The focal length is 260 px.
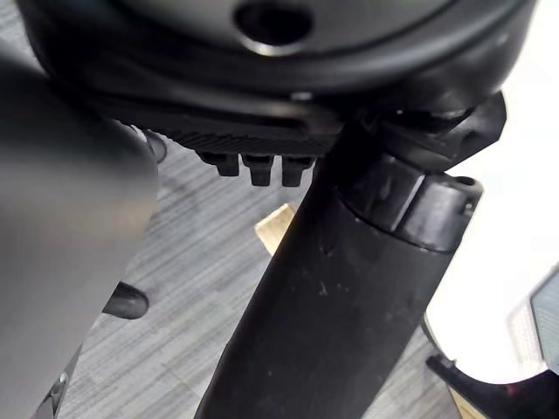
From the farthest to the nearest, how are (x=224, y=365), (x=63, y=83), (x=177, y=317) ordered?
(x=177, y=317) → (x=224, y=365) → (x=63, y=83)

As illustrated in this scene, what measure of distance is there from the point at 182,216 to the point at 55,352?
53.9 cm

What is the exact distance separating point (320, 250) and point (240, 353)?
3.9 centimetres

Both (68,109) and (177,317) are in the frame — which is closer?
(68,109)

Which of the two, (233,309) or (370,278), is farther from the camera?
(233,309)

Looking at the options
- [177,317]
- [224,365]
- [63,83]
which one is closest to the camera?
[63,83]

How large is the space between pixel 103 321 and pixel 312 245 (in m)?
0.73

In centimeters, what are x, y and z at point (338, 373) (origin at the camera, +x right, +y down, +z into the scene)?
(1.2, 3.9, 6.7)

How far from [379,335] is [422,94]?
0.183 feet

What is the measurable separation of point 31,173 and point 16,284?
2.7cm

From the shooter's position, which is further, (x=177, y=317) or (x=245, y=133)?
(x=177, y=317)

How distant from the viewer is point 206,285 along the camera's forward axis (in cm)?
65.5

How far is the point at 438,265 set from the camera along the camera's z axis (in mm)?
65

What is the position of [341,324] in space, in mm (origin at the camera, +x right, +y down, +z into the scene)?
(13, 25, 65)

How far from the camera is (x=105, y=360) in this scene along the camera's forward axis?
626 mm

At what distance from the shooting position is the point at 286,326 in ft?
0.22

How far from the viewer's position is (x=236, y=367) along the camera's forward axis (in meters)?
0.08

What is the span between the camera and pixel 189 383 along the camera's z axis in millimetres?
717

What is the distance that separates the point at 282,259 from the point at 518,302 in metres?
0.54

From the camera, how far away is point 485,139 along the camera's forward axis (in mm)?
63

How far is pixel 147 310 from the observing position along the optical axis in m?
0.62

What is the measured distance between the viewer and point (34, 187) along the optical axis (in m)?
0.06

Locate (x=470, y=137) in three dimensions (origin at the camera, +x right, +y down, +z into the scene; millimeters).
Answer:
(42, -20, 62)
